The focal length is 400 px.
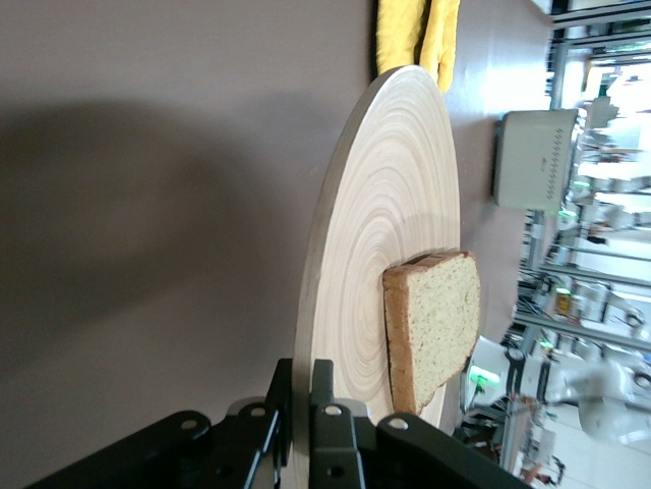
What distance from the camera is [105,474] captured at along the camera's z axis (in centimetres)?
9.0

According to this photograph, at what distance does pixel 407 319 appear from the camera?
11.18 inches

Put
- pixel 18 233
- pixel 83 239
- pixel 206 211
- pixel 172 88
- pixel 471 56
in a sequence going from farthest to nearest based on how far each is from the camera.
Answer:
pixel 471 56, pixel 206 211, pixel 172 88, pixel 83 239, pixel 18 233

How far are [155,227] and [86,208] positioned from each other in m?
0.047

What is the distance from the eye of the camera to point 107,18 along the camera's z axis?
23.2 cm

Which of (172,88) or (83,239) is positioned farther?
(172,88)

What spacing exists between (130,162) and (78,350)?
0.124m

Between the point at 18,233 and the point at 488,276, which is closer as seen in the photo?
the point at 18,233

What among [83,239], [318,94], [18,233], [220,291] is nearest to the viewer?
[18,233]

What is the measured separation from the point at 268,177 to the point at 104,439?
0.784 ft

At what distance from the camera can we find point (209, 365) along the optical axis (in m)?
0.339

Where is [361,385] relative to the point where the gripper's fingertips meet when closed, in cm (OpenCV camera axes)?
(3.2, 2.6, 9.1)

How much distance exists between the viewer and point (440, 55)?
0.581 meters

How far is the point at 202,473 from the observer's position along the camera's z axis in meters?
0.085

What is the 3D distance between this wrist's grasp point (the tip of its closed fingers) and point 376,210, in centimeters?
13.6

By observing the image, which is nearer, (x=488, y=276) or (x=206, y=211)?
(x=206, y=211)

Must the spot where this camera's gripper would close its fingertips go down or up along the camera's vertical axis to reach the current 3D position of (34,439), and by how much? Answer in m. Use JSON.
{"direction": "down", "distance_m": 0.052}

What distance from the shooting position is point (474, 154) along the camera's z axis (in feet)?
2.875

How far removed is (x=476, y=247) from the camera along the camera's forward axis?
102.3cm

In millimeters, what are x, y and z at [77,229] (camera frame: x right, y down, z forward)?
(-152, -12, 236)

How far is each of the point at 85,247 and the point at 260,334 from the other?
18.9cm

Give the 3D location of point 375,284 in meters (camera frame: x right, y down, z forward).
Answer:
(0.033, 0.025, 0.276)

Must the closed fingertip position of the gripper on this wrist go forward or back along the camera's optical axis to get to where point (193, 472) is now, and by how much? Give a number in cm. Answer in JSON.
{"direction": "back", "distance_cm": 5.7}

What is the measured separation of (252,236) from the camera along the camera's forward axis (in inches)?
14.08

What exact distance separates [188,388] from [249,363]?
0.070 meters

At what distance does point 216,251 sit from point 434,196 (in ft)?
0.614

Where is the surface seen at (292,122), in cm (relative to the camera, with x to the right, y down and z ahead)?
(-3.5, -12.1, 37.7)
